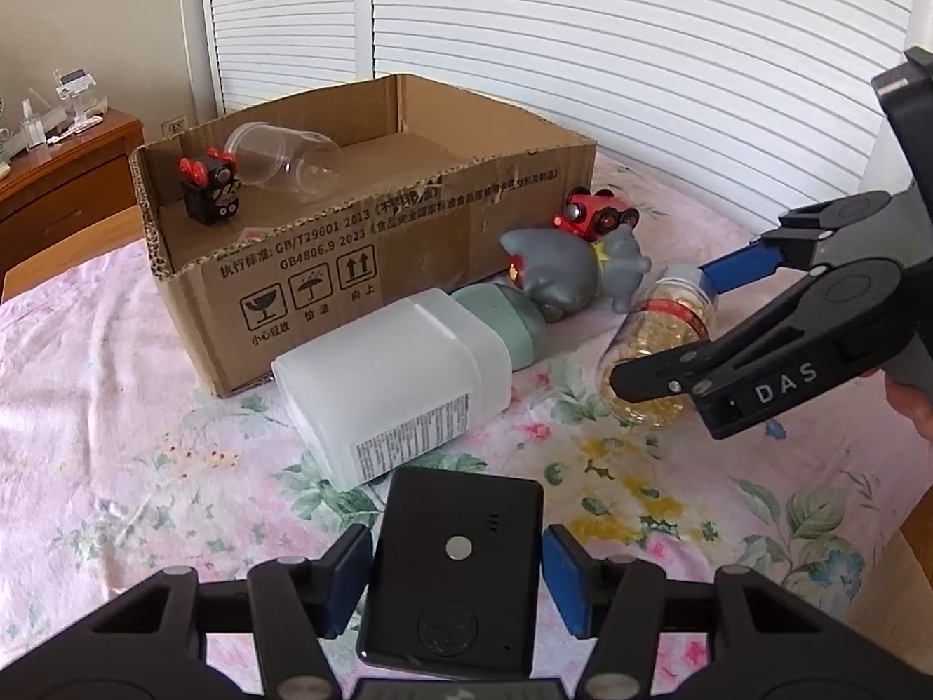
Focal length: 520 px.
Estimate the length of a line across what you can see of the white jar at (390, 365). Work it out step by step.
Physical size: about 6.3 cm
Endpoints: (366, 316), (431, 449)
Size in the image = sqrt((431 - 366)^2 + (449 - 316)^2) = 148 px
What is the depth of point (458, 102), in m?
0.360
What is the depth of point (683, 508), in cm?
20.6
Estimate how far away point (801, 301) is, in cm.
14.7
